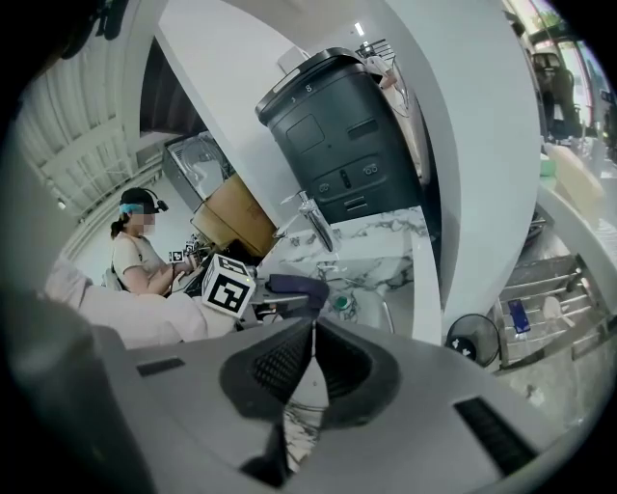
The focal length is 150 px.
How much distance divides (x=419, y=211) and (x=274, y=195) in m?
0.743

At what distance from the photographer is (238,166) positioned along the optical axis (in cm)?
68.5

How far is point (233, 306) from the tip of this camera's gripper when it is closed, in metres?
0.157

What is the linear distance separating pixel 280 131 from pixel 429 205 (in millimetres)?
926

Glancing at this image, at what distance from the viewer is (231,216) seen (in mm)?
727

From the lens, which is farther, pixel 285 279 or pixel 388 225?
pixel 388 225

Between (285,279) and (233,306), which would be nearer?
(233,306)

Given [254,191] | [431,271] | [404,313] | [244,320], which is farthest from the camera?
[254,191]

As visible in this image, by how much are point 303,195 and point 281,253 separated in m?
0.249

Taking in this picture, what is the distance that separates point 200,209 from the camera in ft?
2.168

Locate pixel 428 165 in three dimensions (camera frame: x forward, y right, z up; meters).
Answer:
(0.658, 0.662, 0.465)

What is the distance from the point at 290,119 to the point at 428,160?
2.508ft

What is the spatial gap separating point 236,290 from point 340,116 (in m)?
0.644

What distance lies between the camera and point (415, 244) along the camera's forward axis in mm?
212

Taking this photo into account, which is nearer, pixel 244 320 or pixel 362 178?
pixel 244 320

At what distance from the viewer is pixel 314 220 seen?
33.4 centimetres

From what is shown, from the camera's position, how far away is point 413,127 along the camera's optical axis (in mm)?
653

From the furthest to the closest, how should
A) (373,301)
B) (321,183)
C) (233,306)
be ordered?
(321,183) > (373,301) > (233,306)

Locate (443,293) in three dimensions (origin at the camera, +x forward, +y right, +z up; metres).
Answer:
(0.475, 0.541, -0.204)

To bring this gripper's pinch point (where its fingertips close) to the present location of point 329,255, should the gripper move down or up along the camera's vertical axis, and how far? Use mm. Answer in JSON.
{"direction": "up", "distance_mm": 26}

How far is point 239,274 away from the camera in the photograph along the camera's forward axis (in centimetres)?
21.1

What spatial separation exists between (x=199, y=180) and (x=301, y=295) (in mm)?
1579

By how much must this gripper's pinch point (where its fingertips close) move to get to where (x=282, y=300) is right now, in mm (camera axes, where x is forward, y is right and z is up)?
(148, -52, -49)

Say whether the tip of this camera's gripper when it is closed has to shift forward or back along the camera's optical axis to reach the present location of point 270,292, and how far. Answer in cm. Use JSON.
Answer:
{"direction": "forward", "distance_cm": 15.3}

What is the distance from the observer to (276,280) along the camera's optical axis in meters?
0.277

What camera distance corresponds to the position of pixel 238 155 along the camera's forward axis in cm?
63.8

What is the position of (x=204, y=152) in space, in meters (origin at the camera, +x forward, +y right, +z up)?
(1.162, -1.157, 0.970)
